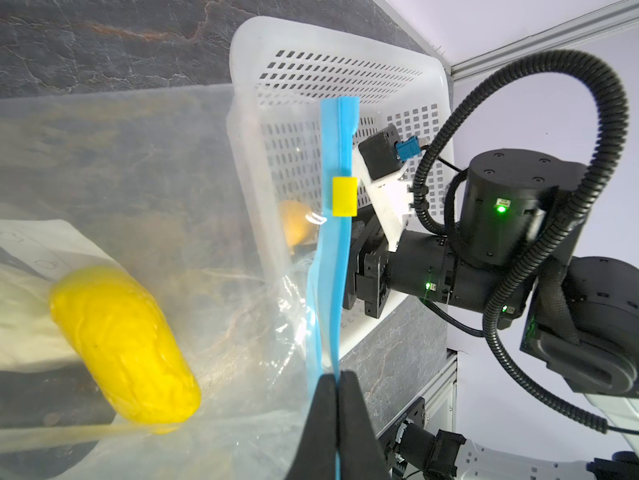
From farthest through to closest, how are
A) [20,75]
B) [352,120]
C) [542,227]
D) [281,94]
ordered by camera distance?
[281,94] > [20,75] > [542,227] > [352,120]

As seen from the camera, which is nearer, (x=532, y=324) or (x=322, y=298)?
(x=322, y=298)

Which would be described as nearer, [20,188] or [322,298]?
[322,298]

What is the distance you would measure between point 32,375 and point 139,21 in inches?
10.23

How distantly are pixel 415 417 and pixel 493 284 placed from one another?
1.720ft

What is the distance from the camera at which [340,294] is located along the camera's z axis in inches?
3.88

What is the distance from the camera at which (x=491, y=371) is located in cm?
71.5

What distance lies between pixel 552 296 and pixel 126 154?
12.99 inches

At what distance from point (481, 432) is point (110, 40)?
1.054m

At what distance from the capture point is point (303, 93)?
11.59 inches

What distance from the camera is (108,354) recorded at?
0.162 m

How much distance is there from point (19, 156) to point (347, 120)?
228mm

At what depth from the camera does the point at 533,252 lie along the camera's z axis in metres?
0.167

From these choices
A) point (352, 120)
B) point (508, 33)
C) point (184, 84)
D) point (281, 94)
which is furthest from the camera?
point (508, 33)

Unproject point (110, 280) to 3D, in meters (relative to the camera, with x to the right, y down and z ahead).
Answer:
(-0.131, 0.024, 0.176)

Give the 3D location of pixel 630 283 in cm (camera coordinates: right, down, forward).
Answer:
(21.6, 2.8, 17.7)

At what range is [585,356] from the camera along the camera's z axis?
0.535ft

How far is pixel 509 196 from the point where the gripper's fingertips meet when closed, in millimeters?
149

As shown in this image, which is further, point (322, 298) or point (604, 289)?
point (604, 289)

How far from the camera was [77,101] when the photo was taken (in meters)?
0.203

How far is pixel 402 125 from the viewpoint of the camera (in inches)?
16.72

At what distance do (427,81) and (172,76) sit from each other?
335mm

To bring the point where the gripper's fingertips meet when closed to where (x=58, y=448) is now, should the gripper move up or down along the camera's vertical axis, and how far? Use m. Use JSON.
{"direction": "down", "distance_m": 0.091}

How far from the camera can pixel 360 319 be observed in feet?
0.924

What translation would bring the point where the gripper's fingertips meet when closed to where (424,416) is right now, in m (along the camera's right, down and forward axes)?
(0.242, 0.334, 0.527)

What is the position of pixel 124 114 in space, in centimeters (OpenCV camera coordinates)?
(-15.5, -9.4, 22.2)

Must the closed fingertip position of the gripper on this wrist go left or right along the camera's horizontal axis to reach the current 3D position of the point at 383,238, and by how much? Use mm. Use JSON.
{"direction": "right", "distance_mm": 53}
